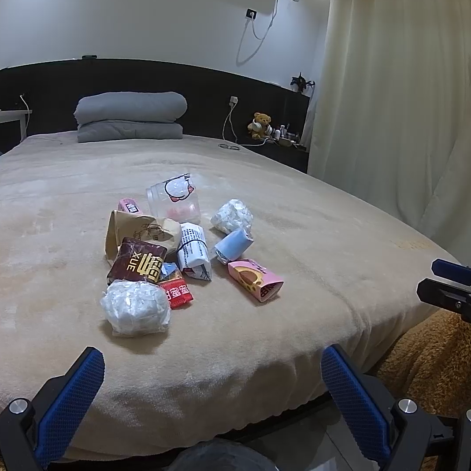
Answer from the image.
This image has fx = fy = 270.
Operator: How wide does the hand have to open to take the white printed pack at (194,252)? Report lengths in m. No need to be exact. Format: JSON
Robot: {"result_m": 0.04}
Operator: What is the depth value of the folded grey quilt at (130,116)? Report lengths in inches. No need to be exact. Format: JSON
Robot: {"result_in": 53}
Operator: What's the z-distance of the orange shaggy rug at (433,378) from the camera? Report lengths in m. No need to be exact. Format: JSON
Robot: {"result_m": 0.28}
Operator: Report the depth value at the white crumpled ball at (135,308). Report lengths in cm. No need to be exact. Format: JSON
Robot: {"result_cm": 22}
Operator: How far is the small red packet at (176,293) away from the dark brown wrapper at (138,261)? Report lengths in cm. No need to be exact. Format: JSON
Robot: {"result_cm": 5}
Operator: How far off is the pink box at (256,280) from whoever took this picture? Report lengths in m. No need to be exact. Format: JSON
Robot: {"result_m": 0.31}
